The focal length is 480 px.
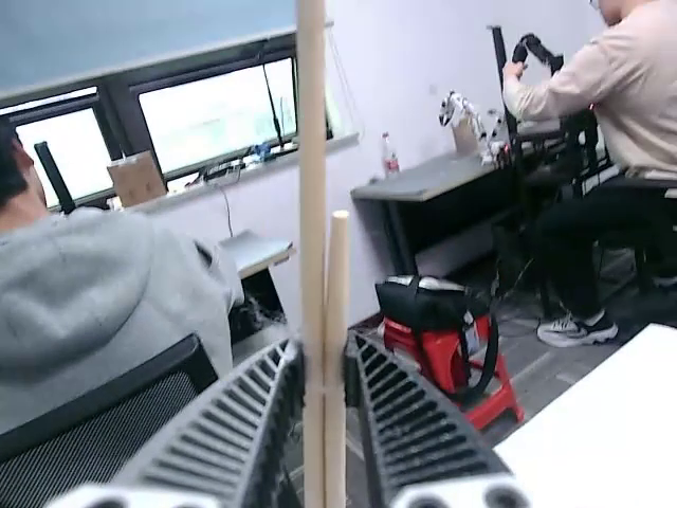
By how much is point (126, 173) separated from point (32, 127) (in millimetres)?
396

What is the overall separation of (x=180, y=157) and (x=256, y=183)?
13.89 inches

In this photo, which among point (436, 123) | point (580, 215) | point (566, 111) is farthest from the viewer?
point (436, 123)

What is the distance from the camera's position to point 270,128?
87.87 inches

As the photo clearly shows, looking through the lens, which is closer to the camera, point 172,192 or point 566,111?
point 566,111

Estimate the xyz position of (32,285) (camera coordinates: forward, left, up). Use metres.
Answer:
(0.718, 0.460, -0.045)

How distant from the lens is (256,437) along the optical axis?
92 millimetres

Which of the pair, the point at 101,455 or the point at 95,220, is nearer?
the point at 101,455

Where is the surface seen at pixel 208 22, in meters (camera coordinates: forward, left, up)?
(1.946, 0.528, 0.941)

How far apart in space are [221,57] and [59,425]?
1864mm

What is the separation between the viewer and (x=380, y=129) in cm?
233.9

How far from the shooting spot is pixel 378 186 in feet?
7.37

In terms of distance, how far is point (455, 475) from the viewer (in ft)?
0.27

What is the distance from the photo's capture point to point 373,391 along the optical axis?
10.7cm

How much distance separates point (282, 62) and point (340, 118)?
1.168 feet

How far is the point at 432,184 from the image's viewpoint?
1991 mm

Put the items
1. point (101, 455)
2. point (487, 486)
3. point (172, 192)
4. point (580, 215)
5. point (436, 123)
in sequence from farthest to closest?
point (436, 123)
point (172, 192)
point (580, 215)
point (101, 455)
point (487, 486)

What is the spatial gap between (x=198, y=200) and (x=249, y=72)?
0.63 metres

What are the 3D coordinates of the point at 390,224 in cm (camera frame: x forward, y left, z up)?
(230.0, -24.9, 14.5)

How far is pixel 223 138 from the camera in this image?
2158mm

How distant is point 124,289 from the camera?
786 millimetres

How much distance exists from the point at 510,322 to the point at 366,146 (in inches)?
41.95

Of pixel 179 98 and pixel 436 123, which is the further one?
pixel 436 123
